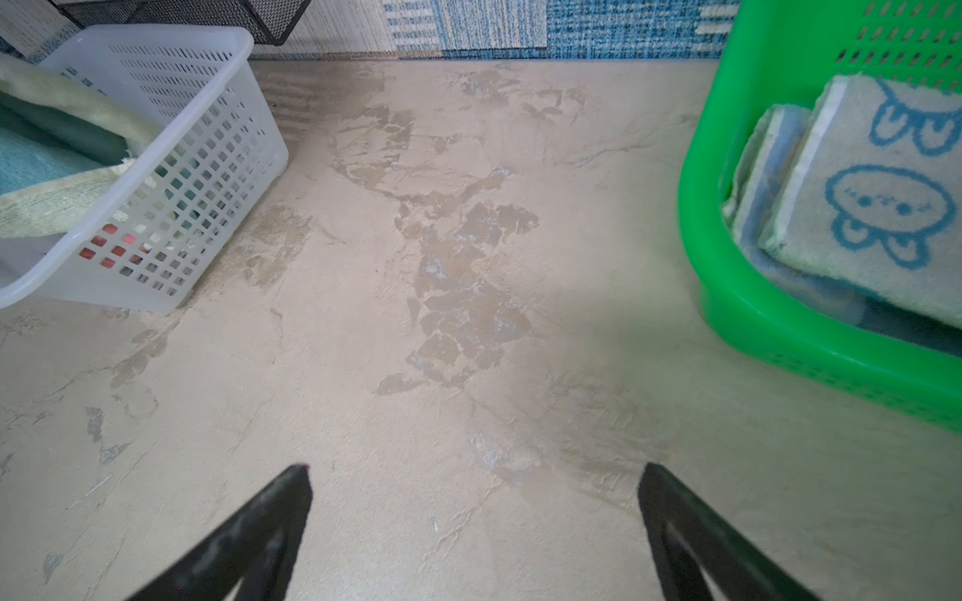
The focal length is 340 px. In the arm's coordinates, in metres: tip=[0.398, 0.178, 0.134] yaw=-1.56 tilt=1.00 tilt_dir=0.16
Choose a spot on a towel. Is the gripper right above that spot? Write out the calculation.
Towel: at (863, 224)
Going straight down, the gripper lands at: (520, 493)
Gap right in the picture ~ 0.188 m
Gap up in the picture ~ 0.109 m
Picture right, in the arm's axes = (cos(yaw), sin(yaw)) = (cos(-1.56), sin(-1.56)) = (0.011, -1.000)
Picture up, in the arm's axes = (-sin(yaw), cos(yaw)) = (1.000, 0.011)
Move = gap right * picture right + gap up * picture up = 0.188 * (0.011, -1.000) + 0.109 * (1.000, 0.011) = (0.111, -0.187) m
Goal = tip + move = (0.398, 0.178) + (0.111, -0.187) = (0.509, -0.009) m
Length of the move = sqrt(0.111**2 + (-0.187)**2) = 0.217 m
Lined up (within 0.02 m)? 0.217 >= 0.02, so no
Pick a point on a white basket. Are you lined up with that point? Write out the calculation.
White basket: at (132, 257)
Going straight down, the gripper lands at: (520, 493)
Gap right in the picture ~ -0.281 m
Gap up in the picture ~ 0.153 m
Picture right, in the arm's axes = (cos(yaw), sin(yaw)) = (cos(-1.56), sin(-1.56)) = (0.011, -1.000)
Picture up, in the arm's axes = (-sin(yaw), cos(yaw)) = (1.000, 0.011)
Move = gap right * picture right + gap up * picture up = -0.281 * (0.011, -1.000) + 0.153 * (1.000, 0.011) = (0.150, 0.283) m
Goal = tip + move = (0.398, 0.178) + (0.150, 0.283) = (0.548, 0.461) m
Length of the move = sqrt(0.150**2 + 0.283**2) = 0.320 m
Lined up (within 0.02 m)? 0.320 >= 0.02, so no
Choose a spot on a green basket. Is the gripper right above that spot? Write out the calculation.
Green basket: at (796, 42)
Going straight down, the gripper lands at: (520, 493)
Gap right in the picture ~ 0.205 m
Gap up in the picture ~ 0.236 m
Picture right, in the arm's axes = (cos(yaw), sin(yaw)) = (cos(-1.56), sin(-1.56)) = (0.011, -1.000)
Picture up, in the arm's axes = (-sin(yaw), cos(yaw)) = (1.000, 0.011)
Move = gap right * picture right + gap up * picture up = 0.205 * (0.011, -1.000) + 0.236 * (1.000, 0.011) = (0.238, -0.202) m
Goal = tip + move = (0.398, 0.178) + (0.238, -0.202) = (0.636, -0.024) m
Length of the move = sqrt(0.238**2 + (-0.202)**2) = 0.312 m
Lined up (within 0.02 m)? 0.312 >= 0.02, so no
